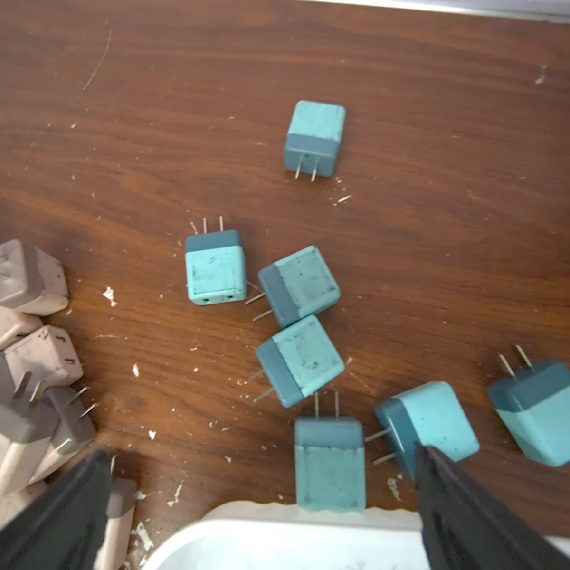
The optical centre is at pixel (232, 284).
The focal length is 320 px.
Prompt: Express the teal plug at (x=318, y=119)'s location in a fingertip-centered frame whose axes match the camera (x right, y down, z forward). Units: centimetres.
Response: (5.1, -16.7, 14.5)

